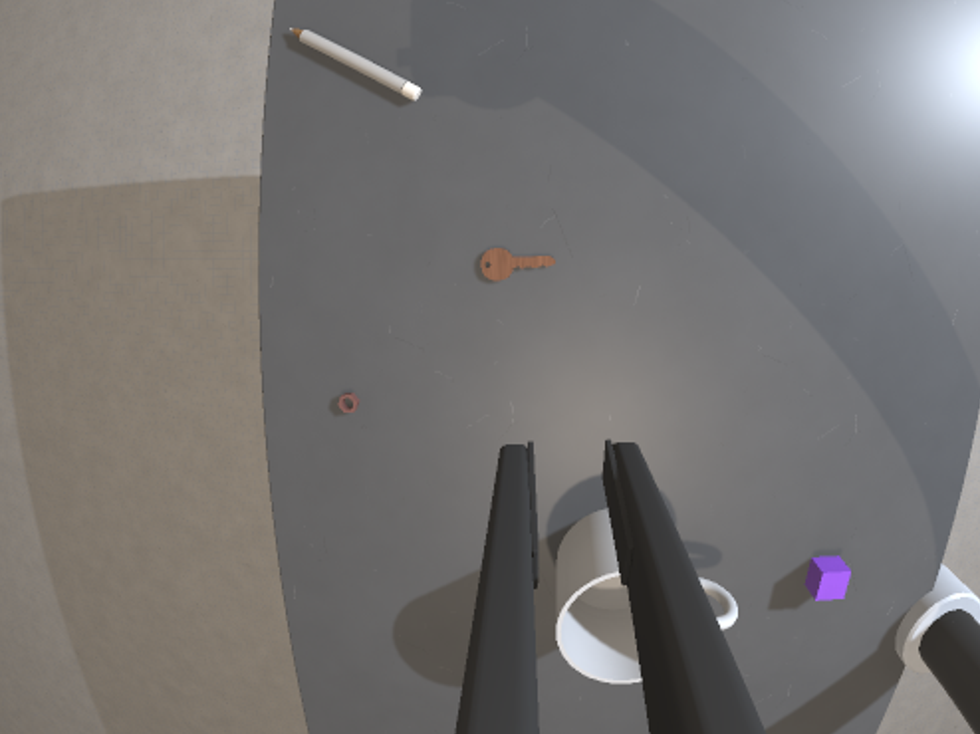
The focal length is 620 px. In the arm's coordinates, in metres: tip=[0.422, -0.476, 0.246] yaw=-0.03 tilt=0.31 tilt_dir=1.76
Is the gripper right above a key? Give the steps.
Key: at (506, 262)
Spot straight below the gripper: (559, 297)
Error right in the image ≈ -0.035 m
Error up in the image ≈ 0.023 m
Image right, in the arm's axes = (cos(yaw), sin(yaw)) = (cos(-0.03), sin(-0.03)) = (1.000, -0.030)
Image up, in the arm's axes = (-sin(yaw), cos(yaw)) = (0.030, 1.000)
Move = error right × image right + error up × image up = -0.035 × (1.000, -0.030) + 0.023 × (0.030, 1.000) = (-0.034, 0.024) m
Goal = tip + move = (0.422, -0.476) + (-0.034, 0.024) = (0.388, -0.452) m
Distance to move = √((-0.034)² + 0.024²) = 0.042 m
Lined up (within 0.02 m)? 0.042 ≥ 0.02, so no
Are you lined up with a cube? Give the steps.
Cube: at (828, 578)
Spot straight below the gripper: (559, 297)
Error right in the image ≈ 0.209 m
Error up in the image ≈ -0.208 m
Image right, in the arm's axes = (cos(yaw), sin(yaw)) = (cos(-0.03), sin(-0.03)) = (1.000, -0.030)
Image up, in the arm's axes = (-sin(yaw), cos(yaw)) = (0.030, 1.000)
Move = error right × image right + error up × image up = 0.209 × (1.000, -0.030) + (-0.208) × (0.030, 1.000) = (0.203, -0.214) m
Goal = tip + move = (0.422, -0.476) + (0.203, -0.214) = (0.625, -0.690) m
Distance to move = √(0.203² + (-0.214)²) = 0.295 m
Lined up (within 0.02 m)? 0.295 ≥ 0.02, so no
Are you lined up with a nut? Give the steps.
Nut: at (344, 407)
Spot straight below the gripper: (559, 297)
Error right in the image ≈ -0.151 m
Error up in the image ≈ -0.078 m
Image right, in the arm's axes = (cos(yaw), sin(yaw)) = (cos(-0.03), sin(-0.03)) = (1.000, -0.030)
Image up, in the arm's axes = (-sin(yaw), cos(yaw)) = (0.030, 1.000)
Move = error right × image right + error up × image up = -0.151 × (1.000, -0.030) + (-0.078) × (0.030, 1.000) = (-0.153, -0.073) m
Goal = tip + move = (0.422, -0.476) + (-0.153, -0.073) = (0.269, -0.549) m
Distance to move = √((-0.153)² + (-0.073)²) = 0.170 m
Lined up (within 0.02 m)? 0.170 ≥ 0.02, so no
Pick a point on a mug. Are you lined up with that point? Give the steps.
Mug: at (604, 606)
Spot straight below the gripper: (559, 297)
Error right in the image ≈ 0.038 m
Error up in the image ≈ -0.235 m
Image right, in the arm's axes = (cos(yaw), sin(yaw)) = (cos(-0.03), sin(-0.03)) = (1.000, -0.030)
Image up, in the arm's axes = (-sin(yaw), cos(yaw)) = (0.030, 1.000)
Move = error right × image right + error up × image up = 0.038 × (1.000, -0.030) + (-0.235) × (0.030, 1.000) = (0.031, -0.236) m
Goal = tip + move = (0.422, -0.476) + (0.031, -0.236) = (0.453, -0.712) m
Distance to move = √(0.031² + (-0.236)²) = 0.238 m
Lined up (within 0.02 m)? 0.238 ≥ 0.02, so no
